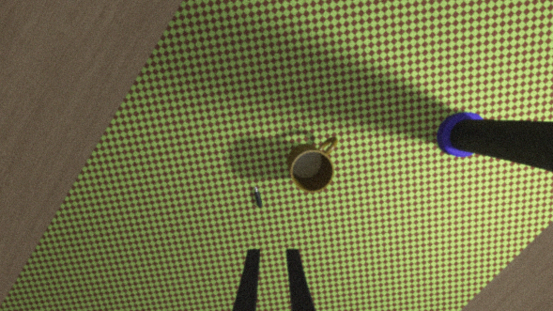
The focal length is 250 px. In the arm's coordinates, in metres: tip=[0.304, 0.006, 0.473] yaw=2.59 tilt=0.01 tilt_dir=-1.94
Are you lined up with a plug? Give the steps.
Plug: at (257, 197)
Spot straight below the gripper: (272, 150)
Offset right in the image: about -0.033 m
Offset up in the image: about -0.101 m
Image right, in the arm's axes = (cos(yaw), sin(yaw)) = (cos(2.59), sin(2.59)) = (-0.852, 0.524)
Image up, in the arm's axes = (-sin(yaw), cos(yaw)) = (-0.524, -0.852)
Move = offset right * image right + offset up * image up = -0.033 * (-0.852, 0.524) + (-0.101) * (-0.524, -0.852) = (0.081, 0.069) m
New position = tip + move = (0.304, 0.006) + (0.081, 0.069) = (0.385, 0.075) m
Length of the move = sqrt(0.081^2 + 0.069^2) = 0.106 m
Lined up (within 0.02 m)? 0.106 >= 0.02, so no
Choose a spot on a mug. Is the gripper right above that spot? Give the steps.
Mug: at (312, 165)
Spot straight below the gripper: (272, 150)
Offset right in the image: about 0.084 m
Offset up in the image: about -0.034 m
Image right, in the arm's axes = (cos(yaw), sin(yaw)) = (cos(2.59), sin(2.59)) = (-0.852, 0.524)
Image up, in the arm's axes = (-sin(yaw), cos(yaw)) = (-0.524, -0.852)
Move = offset right * image right + offset up * image up = 0.084 * (-0.852, 0.524) + (-0.034) * (-0.524, -0.852) = (-0.054, 0.073) m
New position = tip + move = (0.304, 0.006) + (-0.054, 0.073) = (0.250, 0.079) m
Length of the move = sqrt((-0.054)^2 + 0.073^2) = 0.091 m
Lined up (within 0.02 m)? 0.091 >= 0.02, so no
